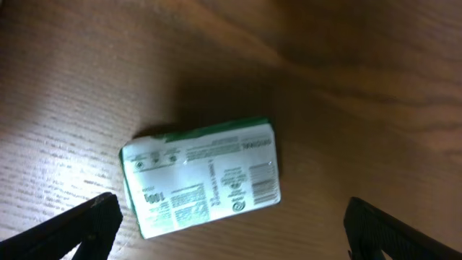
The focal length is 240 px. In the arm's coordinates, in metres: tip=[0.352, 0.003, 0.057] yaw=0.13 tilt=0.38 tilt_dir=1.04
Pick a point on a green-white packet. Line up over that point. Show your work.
Green-white packet: at (201, 177)
Where the gripper would land: (211, 179)
Offset right in the image ≈ -0.007 m
Offset up in the image ≈ 0.002 m
Image right, in the arm's axes = (cos(yaw), sin(yaw)) = (cos(0.13), sin(0.13)) = (0.992, 0.130)
Image up, in the arm's axes = (-sin(yaw), cos(yaw)) = (-0.130, 0.992)
Move = offset right · image right + offset up · image up = -0.007 · (0.992, 0.130) + 0.002 · (-0.130, 0.992) = (-0.007, 0.001) m
Goal = tip + move = (0.352, 0.003) + (-0.007, 0.001) = (0.345, 0.004) m
Distance to move = √((-0.007)² + 0.001²) = 0.007 m
Lined up before moving (within 0.02 m)? 0.007 < 0.02, so yes
